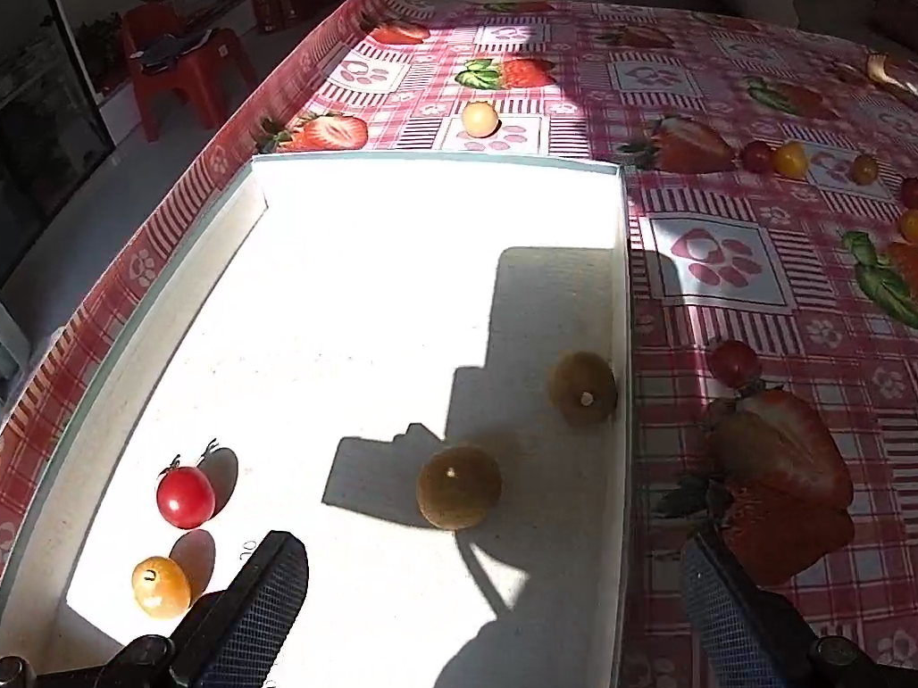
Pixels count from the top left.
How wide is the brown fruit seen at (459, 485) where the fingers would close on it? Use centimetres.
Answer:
2.7 cm
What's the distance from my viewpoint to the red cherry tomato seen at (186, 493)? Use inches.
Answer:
6.7 in
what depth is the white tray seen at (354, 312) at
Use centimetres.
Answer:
24.3 cm
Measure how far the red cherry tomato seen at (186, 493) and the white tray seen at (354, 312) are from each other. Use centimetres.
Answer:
11.2 cm
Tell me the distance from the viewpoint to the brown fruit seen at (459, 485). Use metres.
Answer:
0.169 m
